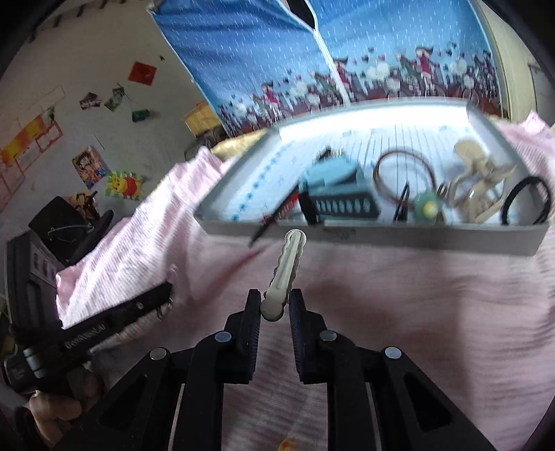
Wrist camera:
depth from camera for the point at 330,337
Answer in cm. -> 7.3 centimeters
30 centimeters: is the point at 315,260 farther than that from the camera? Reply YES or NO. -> NO
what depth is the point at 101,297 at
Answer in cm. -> 21.2 centimeters
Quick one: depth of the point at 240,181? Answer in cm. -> 30.5 centimeters
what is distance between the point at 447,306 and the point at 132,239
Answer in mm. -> 413 millimeters
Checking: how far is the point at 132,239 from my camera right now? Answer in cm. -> 31.2 centimeters
